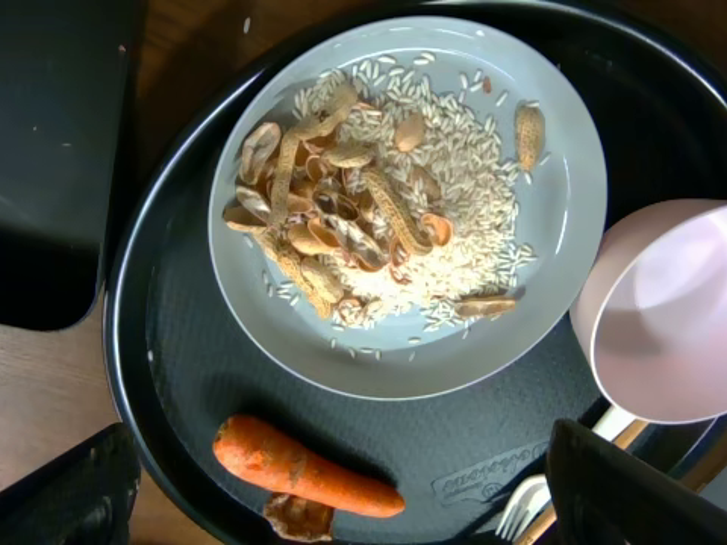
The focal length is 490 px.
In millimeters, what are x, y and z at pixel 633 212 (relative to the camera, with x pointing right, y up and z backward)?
(139, 31, -256)

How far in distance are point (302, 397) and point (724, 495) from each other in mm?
305

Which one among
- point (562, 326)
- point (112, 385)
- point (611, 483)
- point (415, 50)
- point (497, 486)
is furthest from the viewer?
point (497, 486)

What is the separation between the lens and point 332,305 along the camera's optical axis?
10.08 inches

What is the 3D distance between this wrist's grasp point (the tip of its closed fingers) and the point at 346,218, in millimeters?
136

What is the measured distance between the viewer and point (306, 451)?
292 millimetres

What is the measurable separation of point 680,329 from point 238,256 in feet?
0.835

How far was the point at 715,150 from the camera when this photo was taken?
25.0 centimetres

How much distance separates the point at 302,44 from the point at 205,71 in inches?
1.95

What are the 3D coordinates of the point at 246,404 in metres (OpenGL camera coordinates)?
(-0.069, -0.078, -0.287)

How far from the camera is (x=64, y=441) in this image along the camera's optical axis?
28.4 centimetres

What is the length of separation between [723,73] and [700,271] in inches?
4.12

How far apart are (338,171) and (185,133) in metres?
0.066

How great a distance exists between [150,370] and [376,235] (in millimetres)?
149

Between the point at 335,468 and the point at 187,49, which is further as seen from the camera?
the point at 335,468

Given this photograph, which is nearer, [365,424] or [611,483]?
[611,483]

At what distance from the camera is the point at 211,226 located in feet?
0.710

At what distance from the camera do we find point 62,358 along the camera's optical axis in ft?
0.861

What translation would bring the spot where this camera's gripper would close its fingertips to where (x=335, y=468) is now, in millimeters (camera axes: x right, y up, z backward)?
(-13, -86, -204)

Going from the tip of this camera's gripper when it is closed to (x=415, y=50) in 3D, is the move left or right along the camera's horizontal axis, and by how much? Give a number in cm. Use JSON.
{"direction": "right", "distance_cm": 2.6}

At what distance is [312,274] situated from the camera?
0.234 m

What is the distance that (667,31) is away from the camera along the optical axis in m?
0.214

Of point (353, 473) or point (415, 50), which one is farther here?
point (353, 473)

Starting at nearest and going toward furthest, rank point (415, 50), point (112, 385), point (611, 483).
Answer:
point (611, 483)
point (415, 50)
point (112, 385)

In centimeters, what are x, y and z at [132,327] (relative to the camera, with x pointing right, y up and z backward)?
(-11.7, -2.8, -24.5)

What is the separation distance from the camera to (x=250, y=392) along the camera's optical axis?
0.931ft

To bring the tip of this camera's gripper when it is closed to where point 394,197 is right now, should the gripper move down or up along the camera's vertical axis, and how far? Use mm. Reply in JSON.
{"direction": "up", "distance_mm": 67}
